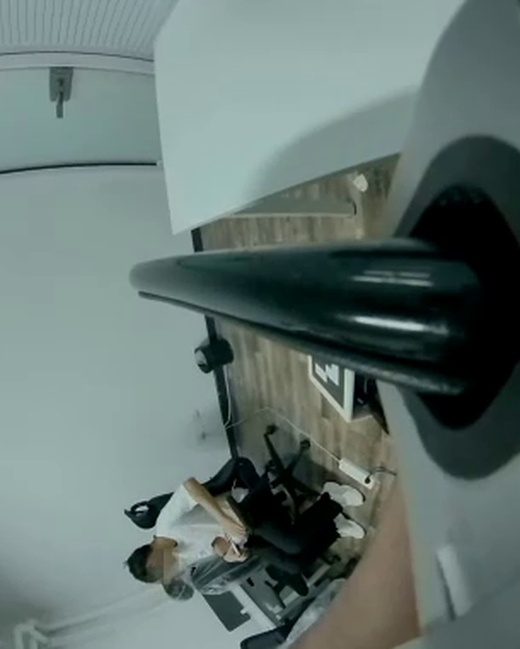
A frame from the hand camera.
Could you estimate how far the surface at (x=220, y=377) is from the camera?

In camera coordinates, the surface at (x=220, y=377) has a depth of 7.4 ft.

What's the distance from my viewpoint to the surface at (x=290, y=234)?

The z-distance from the camera to the surface at (x=290, y=234) is 4.2 ft.

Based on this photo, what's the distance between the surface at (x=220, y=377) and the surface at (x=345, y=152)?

The segment joining the surface at (x=220, y=377) and the surface at (x=345, y=152) has a length of 7.1 ft.

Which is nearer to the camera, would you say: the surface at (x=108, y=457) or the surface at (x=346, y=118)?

Between the surface at (x=108, y=457) and the surface at (x=346, y=118), the one closer to the camera is the surface at (x=346, y=118).

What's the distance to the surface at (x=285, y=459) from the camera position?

In camera coordinates, the surface at (x=285, y=459) has a depth of 6.3 ft.

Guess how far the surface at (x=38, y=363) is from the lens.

The depth at the surface at (x=38, y=363) is 4.4 ft.

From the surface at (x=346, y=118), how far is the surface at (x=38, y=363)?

The estimated distance from the surface at (x=38, y=363) to the surface at (x=346, y=118) is 6.5 ft.

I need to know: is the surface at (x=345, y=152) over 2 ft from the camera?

no

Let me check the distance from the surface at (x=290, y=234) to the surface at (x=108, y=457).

The distance separating the surface at (x=290, y=234) and the surface at (x=108, y=457) is roughly 6.9 ft.

